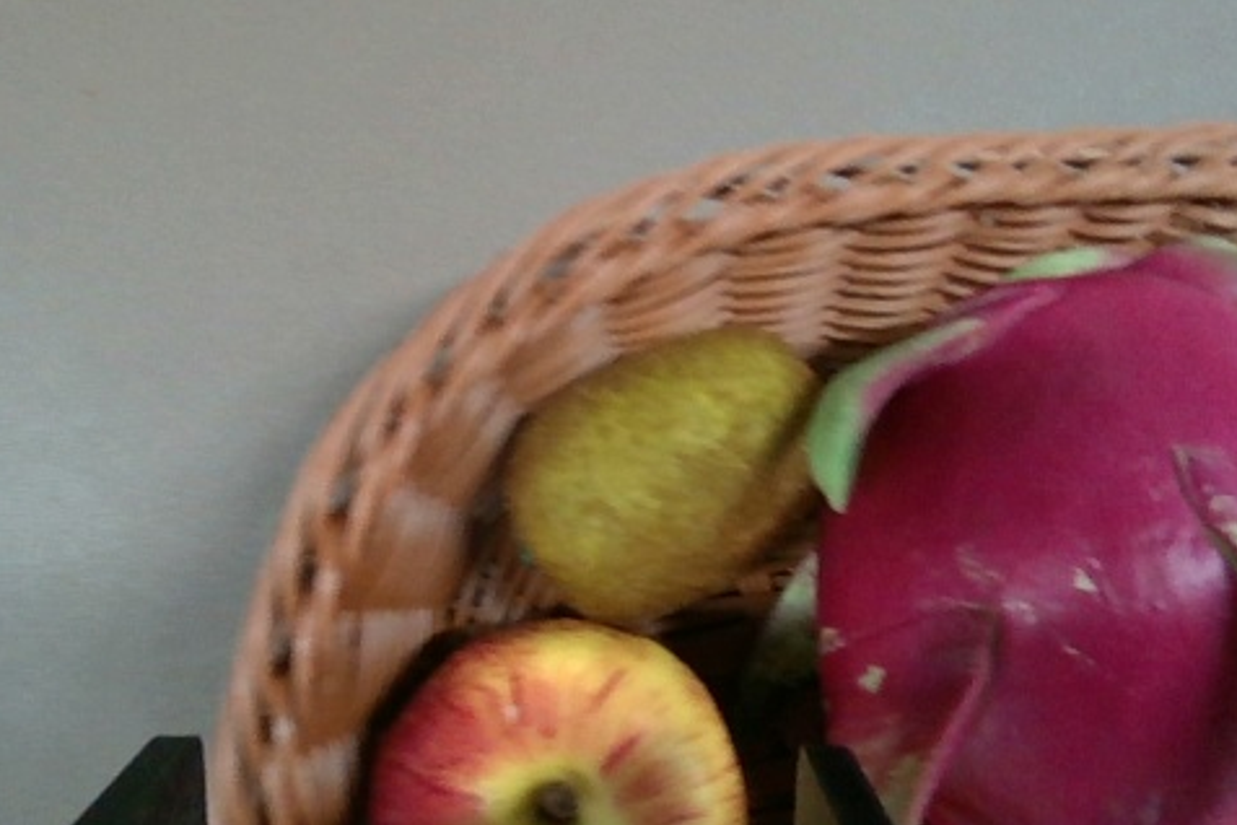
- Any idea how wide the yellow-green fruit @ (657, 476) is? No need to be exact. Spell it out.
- Six centimetres.
